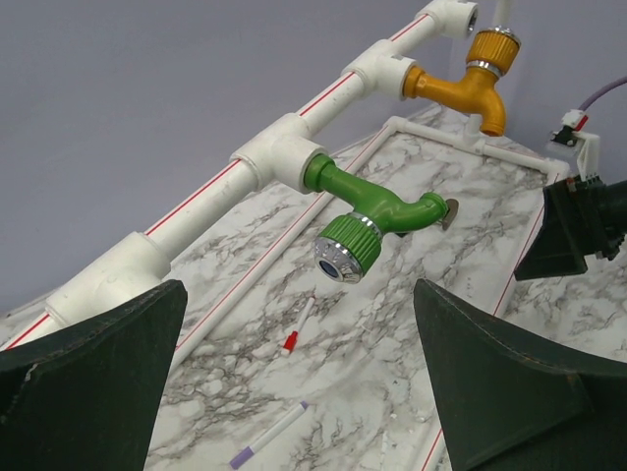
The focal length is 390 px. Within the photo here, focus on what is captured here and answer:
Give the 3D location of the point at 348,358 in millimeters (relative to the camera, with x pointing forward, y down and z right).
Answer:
(577, 185, 53)

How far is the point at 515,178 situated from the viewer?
0.798 meters

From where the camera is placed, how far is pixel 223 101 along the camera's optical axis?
2.291 feet

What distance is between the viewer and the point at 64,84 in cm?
54.9

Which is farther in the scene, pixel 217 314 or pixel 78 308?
pixel 217 314

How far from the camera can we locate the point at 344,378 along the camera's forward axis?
55.8cm

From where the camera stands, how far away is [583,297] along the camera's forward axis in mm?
603

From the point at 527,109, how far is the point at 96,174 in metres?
0.898

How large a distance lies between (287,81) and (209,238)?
0.344 m

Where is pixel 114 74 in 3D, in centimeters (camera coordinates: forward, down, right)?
(57.6, -24.1, -29.8)

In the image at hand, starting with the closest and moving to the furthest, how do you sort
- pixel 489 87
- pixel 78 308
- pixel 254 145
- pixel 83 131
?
pixel 78 308, pixel 254 145, pixel 489 87, pixel 83 131

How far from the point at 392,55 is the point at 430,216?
189mm

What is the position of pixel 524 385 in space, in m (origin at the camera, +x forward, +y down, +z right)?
(0.072, 0.029, 0.040)

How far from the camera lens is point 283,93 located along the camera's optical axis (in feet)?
2.478

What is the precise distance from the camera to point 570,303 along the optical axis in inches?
23.55

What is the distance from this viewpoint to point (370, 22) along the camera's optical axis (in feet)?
2.499

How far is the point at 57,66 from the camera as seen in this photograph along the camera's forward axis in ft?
1.750

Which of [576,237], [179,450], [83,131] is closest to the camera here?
[576,237]

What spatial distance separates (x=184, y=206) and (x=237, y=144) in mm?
545

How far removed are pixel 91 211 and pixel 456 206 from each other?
67.4cm

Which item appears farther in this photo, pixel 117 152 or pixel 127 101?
pixel 117 152

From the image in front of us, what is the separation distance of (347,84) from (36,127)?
49.0 cm
